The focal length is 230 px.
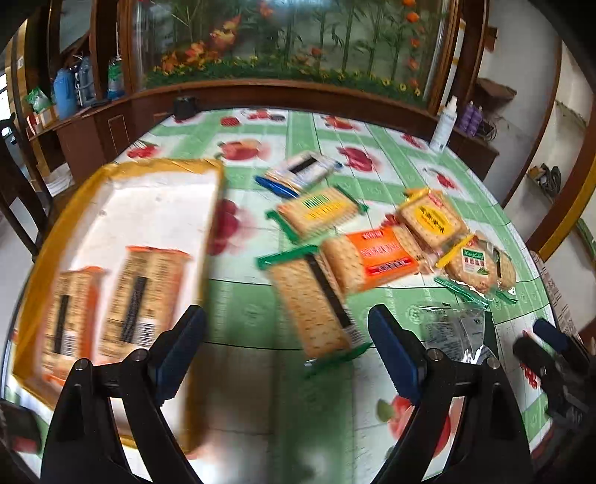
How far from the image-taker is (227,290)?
191 millimetres

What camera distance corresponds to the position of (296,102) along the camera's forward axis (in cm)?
103.8

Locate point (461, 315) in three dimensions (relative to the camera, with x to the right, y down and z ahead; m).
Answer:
(0.190, 0.077, 0.186)

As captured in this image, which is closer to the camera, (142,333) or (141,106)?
(142,333)

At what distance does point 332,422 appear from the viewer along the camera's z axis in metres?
0.125

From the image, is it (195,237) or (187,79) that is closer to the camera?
(195,237)

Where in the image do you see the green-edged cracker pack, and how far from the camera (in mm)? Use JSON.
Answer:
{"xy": [317, 302], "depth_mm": 171}

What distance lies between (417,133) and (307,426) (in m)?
1.519

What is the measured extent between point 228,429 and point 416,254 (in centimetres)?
23.0

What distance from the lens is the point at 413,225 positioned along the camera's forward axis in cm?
24.6

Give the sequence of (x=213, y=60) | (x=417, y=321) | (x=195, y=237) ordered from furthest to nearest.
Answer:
1. (x=213, y=60)
2. (x=195, y=237)
3. (x=417, y=321)

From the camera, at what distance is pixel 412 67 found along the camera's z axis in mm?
891

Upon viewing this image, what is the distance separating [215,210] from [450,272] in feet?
0.875

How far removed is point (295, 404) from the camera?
0.133 m

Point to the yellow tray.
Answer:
(56,244)

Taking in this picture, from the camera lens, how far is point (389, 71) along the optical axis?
0.940m

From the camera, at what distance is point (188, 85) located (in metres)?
0.904

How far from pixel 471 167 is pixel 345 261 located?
5.146ft

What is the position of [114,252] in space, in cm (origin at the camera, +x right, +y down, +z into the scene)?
(-18.6, 1.0, 19.8)
